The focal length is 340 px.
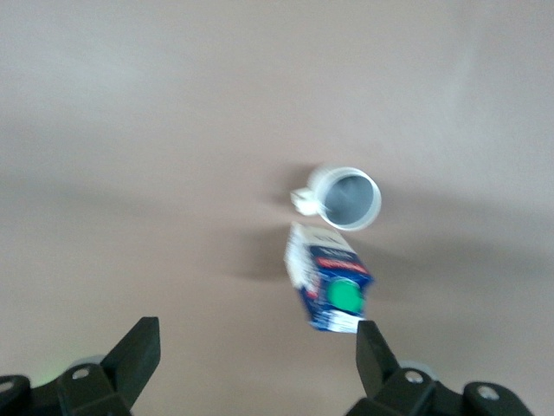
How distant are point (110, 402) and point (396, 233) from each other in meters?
0.550

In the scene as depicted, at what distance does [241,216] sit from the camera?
0.552 meters

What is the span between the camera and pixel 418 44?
0.505 metres

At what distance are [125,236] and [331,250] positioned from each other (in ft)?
1.099

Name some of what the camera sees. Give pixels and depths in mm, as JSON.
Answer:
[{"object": "cup", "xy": [345, 196], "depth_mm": 543}, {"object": "milk", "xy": [331, 290], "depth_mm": 379}]

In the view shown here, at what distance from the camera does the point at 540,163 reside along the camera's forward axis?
1.848 ft

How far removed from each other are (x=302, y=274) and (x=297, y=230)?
3.83 inches

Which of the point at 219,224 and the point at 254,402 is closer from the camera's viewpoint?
the point at 219,224

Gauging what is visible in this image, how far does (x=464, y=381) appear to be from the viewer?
0.654 m

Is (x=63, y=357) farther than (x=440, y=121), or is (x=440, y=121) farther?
(x=63, y=357)

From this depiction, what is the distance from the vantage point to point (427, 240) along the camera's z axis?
58.3 cm

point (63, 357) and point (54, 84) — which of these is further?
point (63, 357)

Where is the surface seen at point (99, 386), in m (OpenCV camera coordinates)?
(-0.053, 0.051, 0.097)

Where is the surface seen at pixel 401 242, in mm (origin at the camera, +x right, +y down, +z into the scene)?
(211, 53, 581)

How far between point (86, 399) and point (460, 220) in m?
0.613

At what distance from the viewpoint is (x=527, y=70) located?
52.6 centimetres

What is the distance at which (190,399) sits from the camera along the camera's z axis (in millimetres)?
631

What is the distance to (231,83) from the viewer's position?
0.501 m
